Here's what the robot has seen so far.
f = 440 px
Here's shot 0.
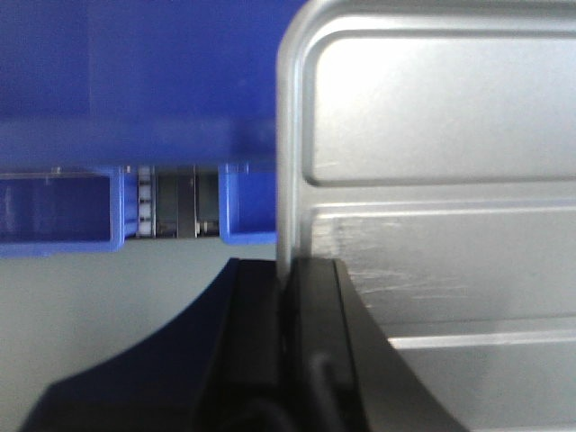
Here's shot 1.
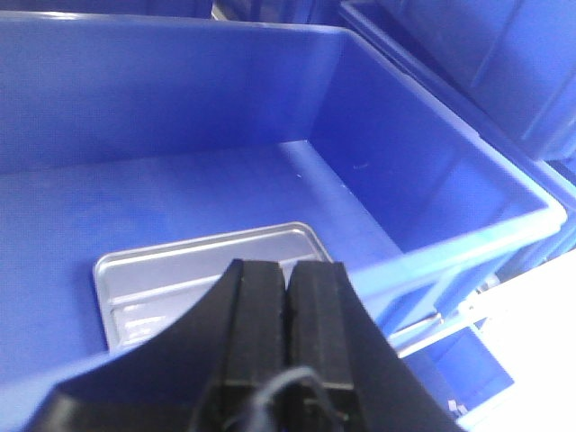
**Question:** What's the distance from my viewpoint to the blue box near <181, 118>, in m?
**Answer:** Around 0.506 meters

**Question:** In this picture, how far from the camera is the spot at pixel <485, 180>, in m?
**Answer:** Around 0.422 meters

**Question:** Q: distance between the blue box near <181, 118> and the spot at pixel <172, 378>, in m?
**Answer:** Around 0.467 meters

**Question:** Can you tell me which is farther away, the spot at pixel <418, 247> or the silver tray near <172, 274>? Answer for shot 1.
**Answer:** The spot at pixel <418, 247>

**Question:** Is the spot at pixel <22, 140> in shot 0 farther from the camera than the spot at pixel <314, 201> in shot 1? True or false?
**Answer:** False

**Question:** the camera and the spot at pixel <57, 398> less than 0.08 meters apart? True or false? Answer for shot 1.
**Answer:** True

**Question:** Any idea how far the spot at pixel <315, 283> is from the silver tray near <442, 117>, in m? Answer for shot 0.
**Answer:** Around 0.056 meters

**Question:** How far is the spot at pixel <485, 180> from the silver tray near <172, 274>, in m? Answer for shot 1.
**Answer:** Around 0.308 meters

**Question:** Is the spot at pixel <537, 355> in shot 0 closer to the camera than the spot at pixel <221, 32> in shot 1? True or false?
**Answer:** True

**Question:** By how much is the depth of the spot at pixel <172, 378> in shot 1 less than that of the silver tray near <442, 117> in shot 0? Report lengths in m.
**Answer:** 0.055 meters

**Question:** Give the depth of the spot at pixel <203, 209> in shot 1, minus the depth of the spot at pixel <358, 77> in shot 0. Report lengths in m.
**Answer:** 0.376 meters

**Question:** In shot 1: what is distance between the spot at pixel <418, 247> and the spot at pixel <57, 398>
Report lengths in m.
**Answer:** Around 0.489 meters

